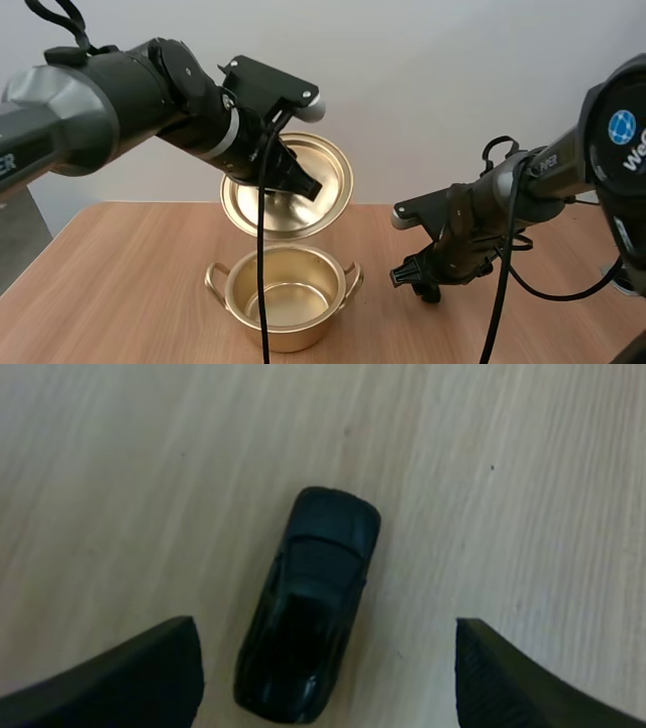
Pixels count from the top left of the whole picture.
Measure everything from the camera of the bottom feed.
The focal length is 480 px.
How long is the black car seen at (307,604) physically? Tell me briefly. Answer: From one end to the other, the black car seen at (307,604) is roughly 2.6 inches.
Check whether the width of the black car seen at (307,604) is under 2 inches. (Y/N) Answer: Y
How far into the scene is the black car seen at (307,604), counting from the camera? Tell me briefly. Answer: The camera is separated from the black car seen at (307,604) by 5.1 inches.
